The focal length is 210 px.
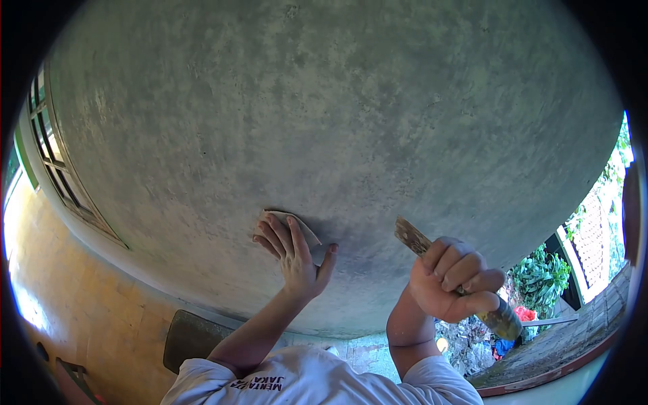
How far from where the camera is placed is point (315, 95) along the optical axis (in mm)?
161

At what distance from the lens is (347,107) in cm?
16.8

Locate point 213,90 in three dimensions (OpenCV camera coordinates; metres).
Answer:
(-0.105, -0.119, 0.155)

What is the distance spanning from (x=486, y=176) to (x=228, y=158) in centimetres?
32.0

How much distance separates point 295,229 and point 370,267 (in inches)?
7.18

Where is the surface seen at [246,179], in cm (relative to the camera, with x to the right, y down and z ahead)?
(-9.5, -4.1, 24.6)

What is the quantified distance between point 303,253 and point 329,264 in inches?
1.84

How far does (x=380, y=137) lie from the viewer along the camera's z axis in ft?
0.616

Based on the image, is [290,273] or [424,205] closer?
[424,205]

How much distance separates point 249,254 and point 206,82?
0.331 m

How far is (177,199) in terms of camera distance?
0.940 feet

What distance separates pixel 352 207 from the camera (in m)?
0.266

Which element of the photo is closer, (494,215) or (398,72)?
(398,72)

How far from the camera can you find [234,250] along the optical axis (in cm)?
39.5

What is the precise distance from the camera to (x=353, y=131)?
0.613 ft

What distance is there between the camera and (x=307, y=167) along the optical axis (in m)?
0.225

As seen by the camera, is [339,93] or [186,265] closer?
[339,93]

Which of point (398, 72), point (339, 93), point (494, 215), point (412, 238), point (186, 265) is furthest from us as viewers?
point (186, 265)

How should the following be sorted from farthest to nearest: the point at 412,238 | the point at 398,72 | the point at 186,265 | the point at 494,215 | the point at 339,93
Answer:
the point at 186,265, the point at 494,215, the point at 412,238, the point at 339,93, the point at 398,72

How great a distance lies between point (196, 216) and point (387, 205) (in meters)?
0.311

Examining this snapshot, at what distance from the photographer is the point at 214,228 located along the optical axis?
338 millimetres

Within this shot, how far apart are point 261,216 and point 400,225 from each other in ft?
0.631

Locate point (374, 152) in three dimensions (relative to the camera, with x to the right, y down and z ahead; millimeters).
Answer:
(53, -62, 201)
